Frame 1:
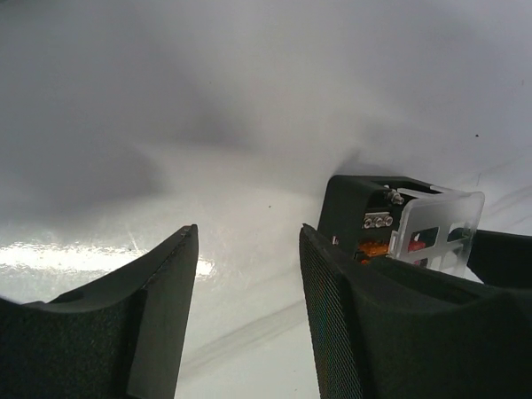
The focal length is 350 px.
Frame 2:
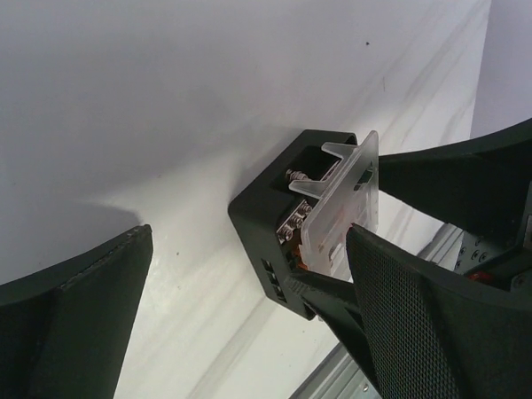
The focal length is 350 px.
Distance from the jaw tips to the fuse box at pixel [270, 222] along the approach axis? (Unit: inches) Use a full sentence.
Depth-wise, along the approach, the fuse box at pixel [270, 222] lies in front of the fingers by 0.4 in.
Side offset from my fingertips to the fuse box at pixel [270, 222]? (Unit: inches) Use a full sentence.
Centering the tool tip on the fuse box at pixel [270, 222] calls for a sideways translation of 0.6 in to the right.
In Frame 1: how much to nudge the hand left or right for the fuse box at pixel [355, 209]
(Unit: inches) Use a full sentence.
The side offset from the fingertips to the fuse box at pixel [355, 209] works out to 2.5 in to the right.
